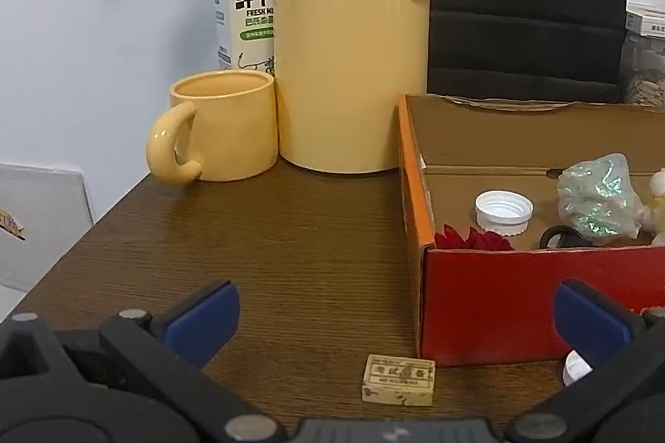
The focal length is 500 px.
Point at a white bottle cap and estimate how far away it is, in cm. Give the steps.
Position in the image: (505, 214)
Edge pixels: (474, 207), (530, 218)
Size in pixels = sqrt((530 - 474)**2 + (218 - 207)**2) = 57 px
Physical size ~ 3.9 cm
Distance from the camera = focal length * physical size / size in pixels = 500 * 3.9 / 57 = 34.2 cm
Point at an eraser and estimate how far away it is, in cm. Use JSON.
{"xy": [398, 381], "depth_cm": 20.3}
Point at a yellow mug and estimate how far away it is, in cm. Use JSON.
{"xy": [218, 133], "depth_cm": 38.8}
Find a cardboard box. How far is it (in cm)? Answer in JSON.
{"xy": [483, 306], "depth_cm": 20.7}
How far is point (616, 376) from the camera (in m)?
0.071
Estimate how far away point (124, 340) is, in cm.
7.8
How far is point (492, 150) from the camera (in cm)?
42.3
